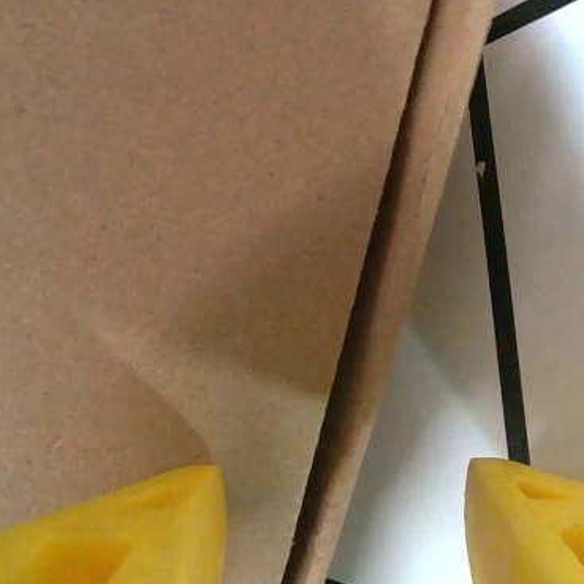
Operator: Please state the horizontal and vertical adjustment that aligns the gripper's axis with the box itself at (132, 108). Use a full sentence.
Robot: Aligning the claw with the box itself at (132, 108) in the gripper frame takes 0.028 meters left and 0.054 meters up.
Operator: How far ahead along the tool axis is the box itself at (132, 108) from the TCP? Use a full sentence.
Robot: Ignoring sideways offset, the box itself at (132, 108) is ahead of the fingertips along the approach axis by 0.015 meters.
